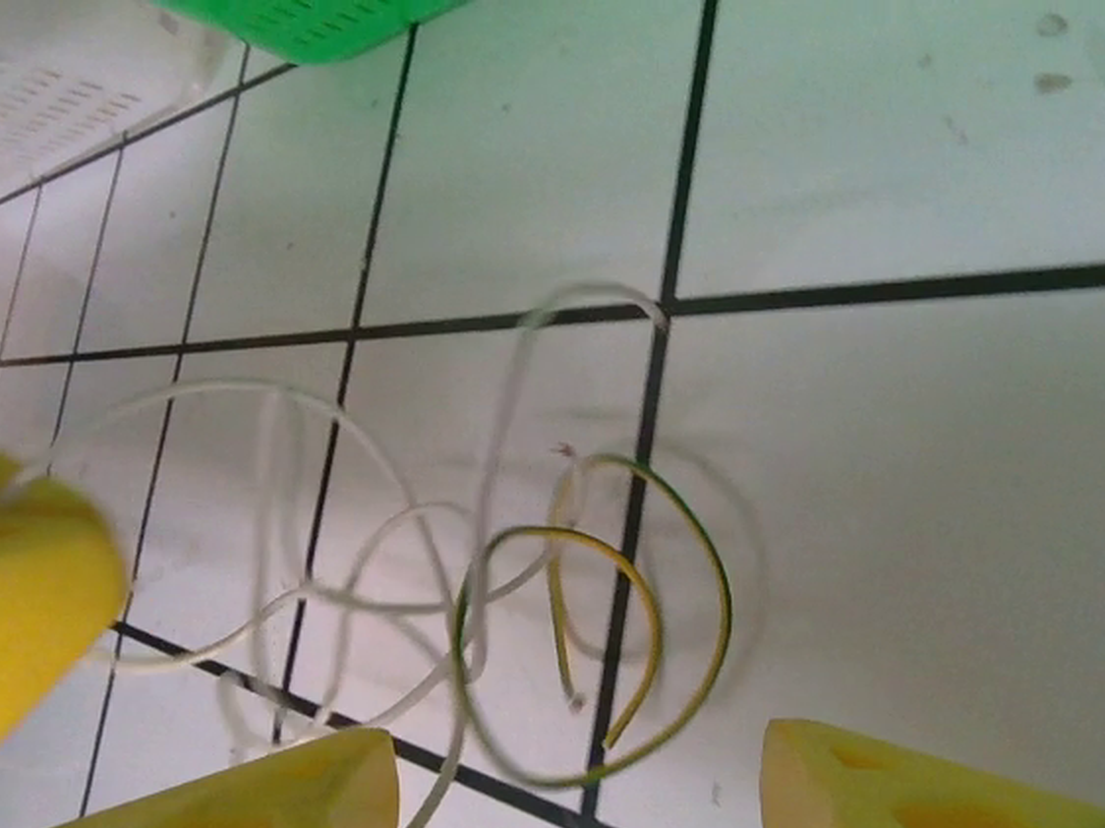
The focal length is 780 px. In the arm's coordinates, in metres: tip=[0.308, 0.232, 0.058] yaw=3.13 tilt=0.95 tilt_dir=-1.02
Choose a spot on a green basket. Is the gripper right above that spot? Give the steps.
Green basket: pixel (303, 30)
Going straight down, the gripper lands at: (741, 750)
Gap right in the image ≈ -0.101 m
Gap up in the image ≈ 0.193 m
Image right, in the arm's axes = (cos(yaw), sin(yaw)) = (cos(3.13), sin(3.13)) = (-1.000, 0.012)
Image up, in the arm's axes = (-sin(yaw), cos(yaw)) = (-0.012, -1.000)
Move = gap right · image right + gap up · image up = -0.101 · (-1.000, 0.012) + 0.193 · (-0.012, -1.000) = (0.099, -0.194) m
Goal = tip + move = (0.308, 0.232) + (0.099, -0.194) = (0.407, 0.038) m
Length of the move = √(0.099² + (-0.194)²) = 0.218 m
Lined up (within 0.02 m)? 0.218 ≥ 0.02, so no
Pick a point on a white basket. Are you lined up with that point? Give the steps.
White basket: pixel (36, 79)
Going straight down, the gripper lands at: (741, 750)
Gap right in the image ≈ -0.223 m
Gap up in the image ≈ 0.226 m
Image right, in the arm's axes = (cos(yaw), sin(yaw)) = (cos(3.13), sin(3.13)) = (-1.000, 0.012)
Image up, in the arm's axes = (-sin(yaw), cos(yaw)) = (-0.012, -1.000)
Move = gap right · image right + gap up · image up = -0.223 · (-1.000, 0.012) + 0.226 · (-0.012, -1.000) = (0.220, -0.229) m
Goal = tip + move = (0.308, 0.232) + (0.220, -0.229) = (0.528, 0.003) m
Length of the move = √(0.220² + (-0.229)²) = 0.318 m
Lined up (within 0.02 m)? 0.318 ≥ 0.02, so no
